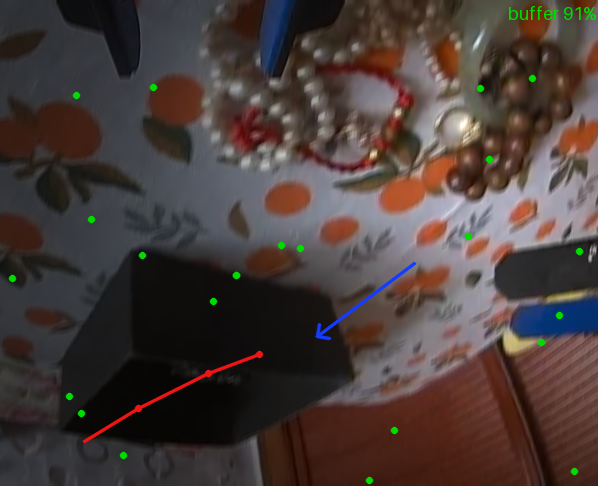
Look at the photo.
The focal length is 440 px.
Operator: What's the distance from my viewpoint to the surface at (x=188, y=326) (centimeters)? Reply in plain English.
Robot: Estimated at 18.6 centimeters.
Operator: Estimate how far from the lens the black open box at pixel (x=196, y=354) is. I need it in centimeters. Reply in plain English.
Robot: I'd estimate 17.9 centimeters.
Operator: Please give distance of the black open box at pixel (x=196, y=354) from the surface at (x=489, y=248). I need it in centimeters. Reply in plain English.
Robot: Around 20.7 centimeters, point to point.
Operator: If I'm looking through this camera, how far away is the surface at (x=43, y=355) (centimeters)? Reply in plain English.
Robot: It's about 25.4 centimeters away.
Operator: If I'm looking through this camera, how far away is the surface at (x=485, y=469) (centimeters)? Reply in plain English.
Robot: About 83.3 centimeters.
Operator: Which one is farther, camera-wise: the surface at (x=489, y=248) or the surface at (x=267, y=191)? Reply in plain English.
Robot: Probably the surface at (x=489, y=248).
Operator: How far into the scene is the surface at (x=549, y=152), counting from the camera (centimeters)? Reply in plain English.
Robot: Around 22.8 centimeters.
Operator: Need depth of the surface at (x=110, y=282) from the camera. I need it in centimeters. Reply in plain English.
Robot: Somewhere near 20.7 centimeters.
